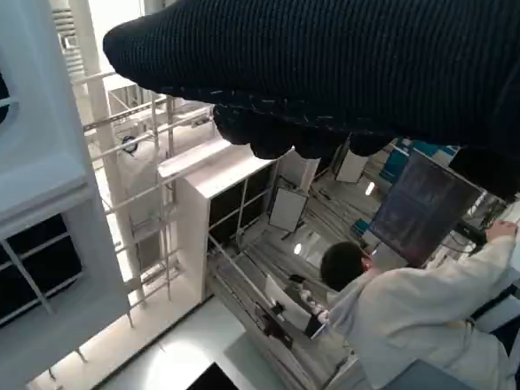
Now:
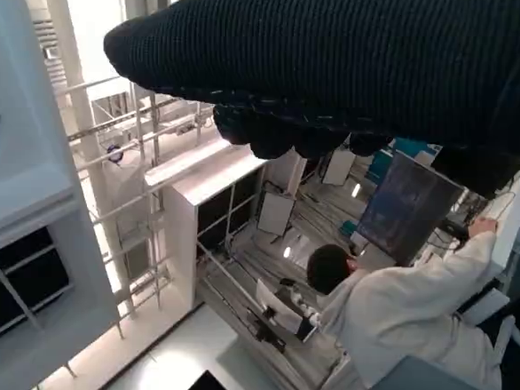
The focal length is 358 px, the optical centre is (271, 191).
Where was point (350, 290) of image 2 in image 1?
[360, 289]
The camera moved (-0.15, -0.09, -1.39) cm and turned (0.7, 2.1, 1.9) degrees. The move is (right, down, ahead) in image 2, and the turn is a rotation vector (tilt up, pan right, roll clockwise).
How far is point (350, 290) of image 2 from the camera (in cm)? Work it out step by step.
Match in image 1: (360, 289)
Lens distortion: small
With the camera's turn undone = (360, 289) rotated by (-0.7, -2.1, -1.9) degrees = (350, 290)
Disparity in x = 350 - 350 = 0 px, too small to triangulate
Depth ~ 105.1 cm
